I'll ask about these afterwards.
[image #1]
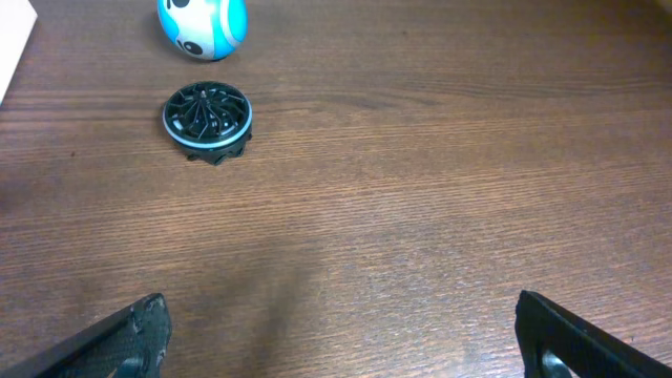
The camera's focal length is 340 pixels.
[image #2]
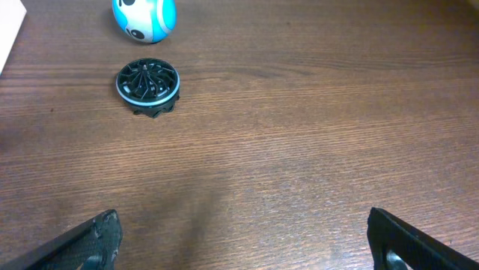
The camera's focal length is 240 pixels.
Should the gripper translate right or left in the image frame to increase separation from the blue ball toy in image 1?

right

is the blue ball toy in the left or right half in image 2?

left

